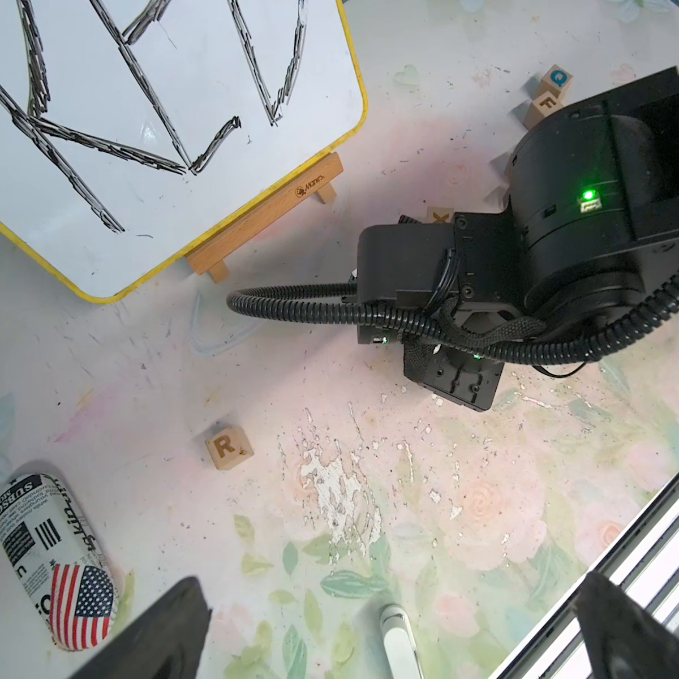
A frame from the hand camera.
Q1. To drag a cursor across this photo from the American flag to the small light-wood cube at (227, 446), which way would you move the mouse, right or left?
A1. right

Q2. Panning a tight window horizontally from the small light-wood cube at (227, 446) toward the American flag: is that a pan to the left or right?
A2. left

